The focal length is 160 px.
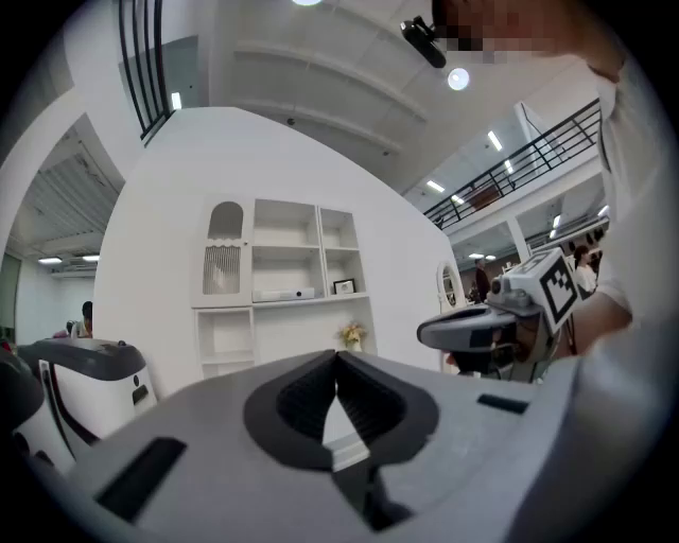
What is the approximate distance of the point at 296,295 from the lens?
816 millimetres

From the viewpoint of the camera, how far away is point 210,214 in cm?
71.2

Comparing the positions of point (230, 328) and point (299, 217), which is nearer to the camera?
point (230, 328)

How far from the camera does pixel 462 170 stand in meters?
4.30

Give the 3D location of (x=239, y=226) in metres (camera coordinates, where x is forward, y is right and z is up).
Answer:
(0.771, -0.546, 0.245)

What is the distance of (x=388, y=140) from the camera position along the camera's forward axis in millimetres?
4548

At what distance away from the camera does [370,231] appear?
1.52 metres

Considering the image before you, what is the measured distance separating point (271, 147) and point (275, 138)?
0.681ft

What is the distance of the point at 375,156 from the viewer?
15.583 ft

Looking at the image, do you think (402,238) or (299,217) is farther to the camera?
(402,238)

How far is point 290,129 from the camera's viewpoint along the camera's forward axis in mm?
1523

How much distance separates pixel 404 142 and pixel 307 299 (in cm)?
661.9

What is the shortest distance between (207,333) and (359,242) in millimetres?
1087

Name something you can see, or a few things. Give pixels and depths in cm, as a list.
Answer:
- arched niche (225, 221): 74.4 cm

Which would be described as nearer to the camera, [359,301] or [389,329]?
[359,301]

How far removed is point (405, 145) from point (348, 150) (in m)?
2.34

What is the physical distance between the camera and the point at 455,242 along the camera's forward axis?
12.938 ft

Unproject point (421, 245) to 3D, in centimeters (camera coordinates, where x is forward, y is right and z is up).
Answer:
(189.3, 104.2, 32.9)
